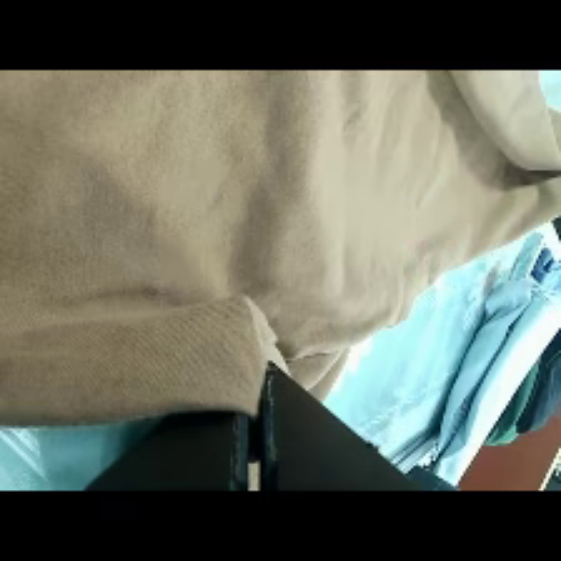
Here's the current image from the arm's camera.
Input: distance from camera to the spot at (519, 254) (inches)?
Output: It's roughly 25.0 in from the lens.
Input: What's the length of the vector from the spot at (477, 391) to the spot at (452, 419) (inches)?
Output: Roughly 1.6 in.
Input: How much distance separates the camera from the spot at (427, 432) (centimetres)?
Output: Depth: 63.9 cm.
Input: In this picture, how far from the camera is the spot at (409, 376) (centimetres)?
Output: Roughly 50.4 cm from the viewpoint.
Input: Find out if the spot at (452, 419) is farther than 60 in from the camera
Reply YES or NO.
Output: NO
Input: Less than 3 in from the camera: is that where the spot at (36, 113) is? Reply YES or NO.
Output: NO
